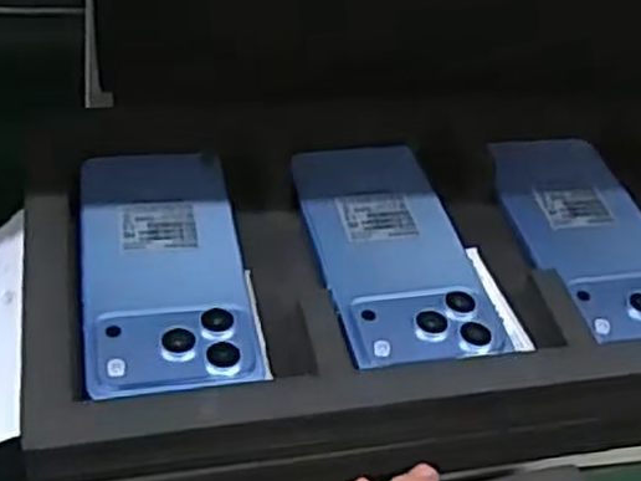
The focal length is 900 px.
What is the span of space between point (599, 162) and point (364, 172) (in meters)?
0.14

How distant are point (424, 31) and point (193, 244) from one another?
17.8 centimetres

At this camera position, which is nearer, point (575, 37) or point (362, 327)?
point (362, 327)

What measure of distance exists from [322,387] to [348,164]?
0.524 ft

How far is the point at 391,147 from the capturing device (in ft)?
1.64

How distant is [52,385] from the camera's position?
347 millimetres

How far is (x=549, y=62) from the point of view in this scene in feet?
1.68

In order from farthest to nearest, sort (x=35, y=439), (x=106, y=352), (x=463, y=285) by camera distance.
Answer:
(x=463, y=285), (x=106, y=352), (x=35, y=439)

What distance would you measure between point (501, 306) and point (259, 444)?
147mm

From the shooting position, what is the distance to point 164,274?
41.3cm

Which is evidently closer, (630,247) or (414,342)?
(414,342)

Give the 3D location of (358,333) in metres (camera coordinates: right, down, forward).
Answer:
(0.017, 0.041, 0.400)

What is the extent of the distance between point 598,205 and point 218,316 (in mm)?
225

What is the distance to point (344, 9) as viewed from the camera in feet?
1.60

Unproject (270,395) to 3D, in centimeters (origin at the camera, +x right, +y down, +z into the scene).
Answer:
(-2.0, 6.2, 35.7)

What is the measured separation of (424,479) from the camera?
0.39 m

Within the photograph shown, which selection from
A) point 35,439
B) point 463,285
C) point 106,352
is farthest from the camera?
point 463,285

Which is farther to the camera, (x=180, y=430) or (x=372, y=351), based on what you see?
(x=372, y=351)

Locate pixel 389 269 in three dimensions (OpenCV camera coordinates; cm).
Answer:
(3.3, 1.4, 43.6)

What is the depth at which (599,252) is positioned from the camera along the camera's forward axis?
46.1 centimetres

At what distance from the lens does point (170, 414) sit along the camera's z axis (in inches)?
13.58

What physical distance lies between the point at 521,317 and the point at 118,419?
7.83 inches

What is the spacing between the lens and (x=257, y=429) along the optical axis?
14.02 inches
